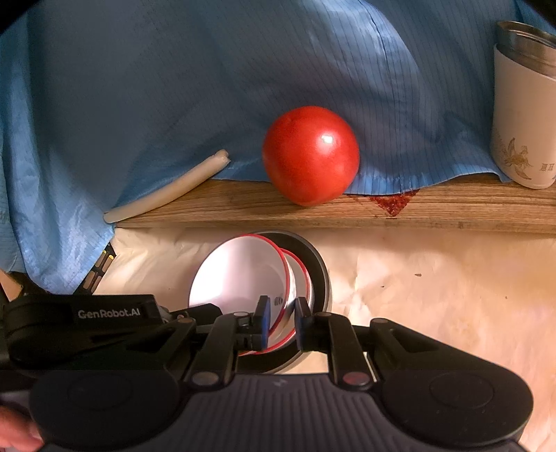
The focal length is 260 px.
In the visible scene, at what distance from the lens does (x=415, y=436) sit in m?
0.034

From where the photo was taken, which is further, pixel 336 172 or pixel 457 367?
pixel 336 172

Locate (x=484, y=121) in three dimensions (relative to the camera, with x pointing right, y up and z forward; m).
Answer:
(0.158, 0.093, 0.136)

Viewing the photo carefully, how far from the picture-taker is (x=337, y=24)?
10.3 cm

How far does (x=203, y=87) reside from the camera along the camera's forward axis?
19.3cm

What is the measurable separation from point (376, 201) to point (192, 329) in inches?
5.66

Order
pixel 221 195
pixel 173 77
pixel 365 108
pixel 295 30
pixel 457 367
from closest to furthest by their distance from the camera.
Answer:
pixel 457 367, pixel 295 30, pixel 365 108, pixel 173 77, pixel 221 195

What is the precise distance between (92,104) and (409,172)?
1.073ft

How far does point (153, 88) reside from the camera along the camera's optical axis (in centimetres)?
19.4

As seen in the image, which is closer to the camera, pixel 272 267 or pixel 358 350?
pixel 358 350

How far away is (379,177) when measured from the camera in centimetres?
17.5

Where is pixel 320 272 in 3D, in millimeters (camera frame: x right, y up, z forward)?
(26, -20, 170)

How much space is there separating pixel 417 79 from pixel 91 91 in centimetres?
31.3

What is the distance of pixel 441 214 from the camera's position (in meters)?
0.145

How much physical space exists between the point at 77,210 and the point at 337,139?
0.373 meters

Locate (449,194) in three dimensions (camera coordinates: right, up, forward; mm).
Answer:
(115, 32, 147)

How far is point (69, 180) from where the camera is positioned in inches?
10.47

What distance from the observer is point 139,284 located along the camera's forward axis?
1.095ft

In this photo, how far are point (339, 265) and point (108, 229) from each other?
0.350 m

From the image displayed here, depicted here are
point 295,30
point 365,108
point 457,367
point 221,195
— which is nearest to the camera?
point 457,367

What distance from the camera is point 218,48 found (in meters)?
0.141

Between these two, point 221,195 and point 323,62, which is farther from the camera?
point 221,195

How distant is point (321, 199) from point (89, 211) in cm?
34.9
